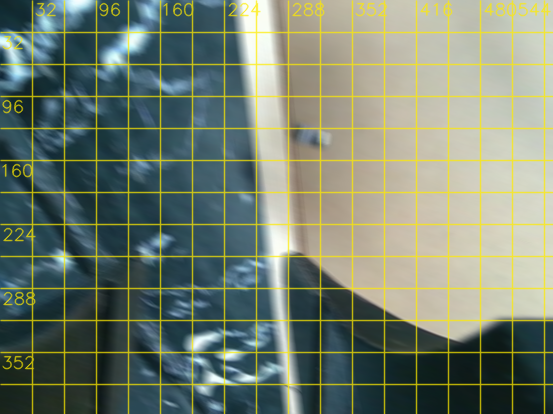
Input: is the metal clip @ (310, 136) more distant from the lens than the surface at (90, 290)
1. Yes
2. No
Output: 1
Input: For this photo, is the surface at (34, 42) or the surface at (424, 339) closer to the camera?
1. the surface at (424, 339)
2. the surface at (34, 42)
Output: 1
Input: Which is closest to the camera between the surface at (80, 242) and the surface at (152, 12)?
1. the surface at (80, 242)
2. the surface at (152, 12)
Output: 2
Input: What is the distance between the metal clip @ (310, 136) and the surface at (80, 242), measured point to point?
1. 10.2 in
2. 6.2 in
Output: 2
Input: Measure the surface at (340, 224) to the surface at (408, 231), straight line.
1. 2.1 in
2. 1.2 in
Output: 2
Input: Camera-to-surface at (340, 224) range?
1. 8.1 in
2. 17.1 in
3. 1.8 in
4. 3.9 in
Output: 1
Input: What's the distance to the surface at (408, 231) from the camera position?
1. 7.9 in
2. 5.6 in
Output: 1
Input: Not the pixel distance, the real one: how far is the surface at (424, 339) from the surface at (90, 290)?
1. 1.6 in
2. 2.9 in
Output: 2
